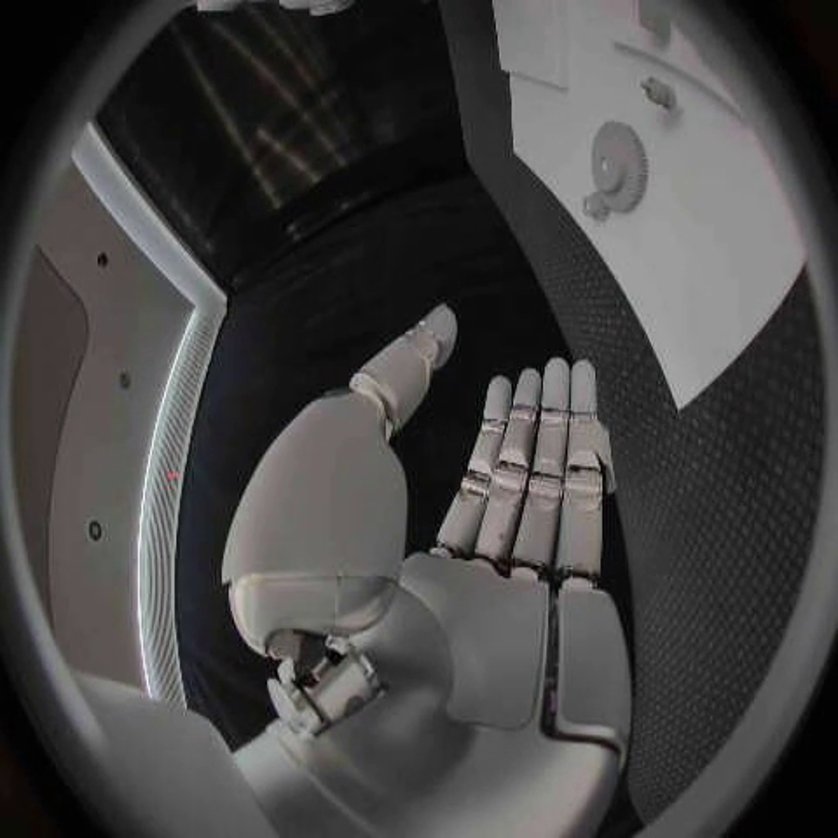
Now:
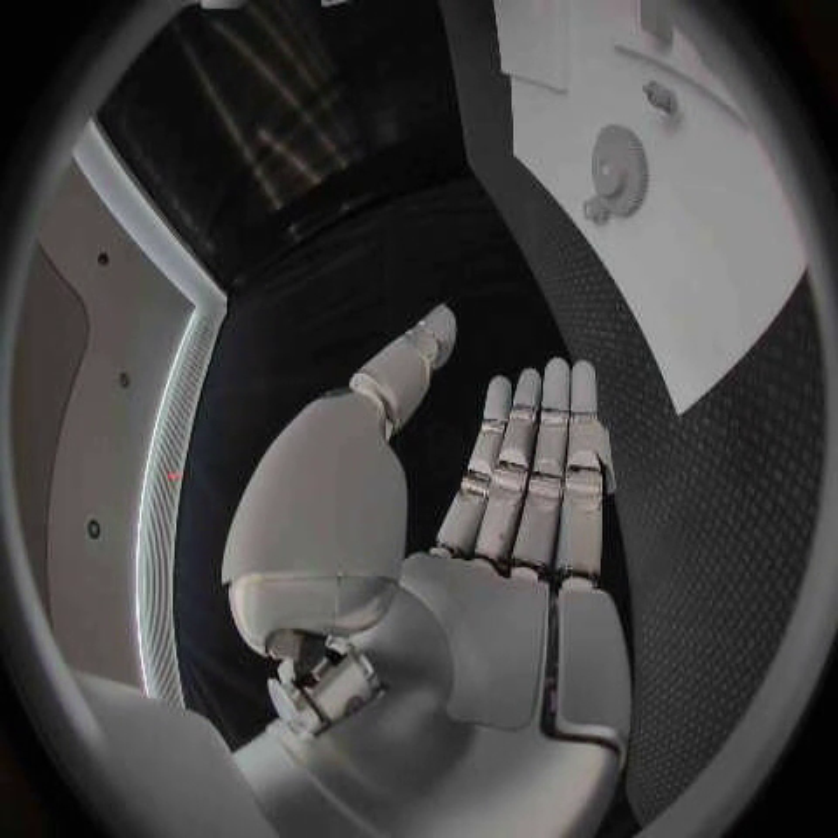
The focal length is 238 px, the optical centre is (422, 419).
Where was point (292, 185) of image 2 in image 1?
[291, 185]
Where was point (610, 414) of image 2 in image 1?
[610, 412]
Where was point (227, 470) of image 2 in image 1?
[227, 470]
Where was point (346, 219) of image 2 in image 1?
[345, 218]
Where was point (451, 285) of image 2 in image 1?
[451, 284]
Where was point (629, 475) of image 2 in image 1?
[629, 472]
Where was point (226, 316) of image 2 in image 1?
[225, 316]
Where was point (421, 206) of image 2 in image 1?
[420, 205]
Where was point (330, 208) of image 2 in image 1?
[330, 207]
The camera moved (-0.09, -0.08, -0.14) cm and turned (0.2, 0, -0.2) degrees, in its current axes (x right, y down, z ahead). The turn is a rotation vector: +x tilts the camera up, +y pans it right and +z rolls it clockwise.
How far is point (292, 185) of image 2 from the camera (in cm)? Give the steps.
In image 1: (291, 185)
Lens distortion: too large to triangulate
Depth by eye ≈ 106.2 cm
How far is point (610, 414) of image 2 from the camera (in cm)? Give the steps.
In image 1: (610, 412)
Lens distortion: too large to triangulate
Depth by eye ≈ 23.2 cm
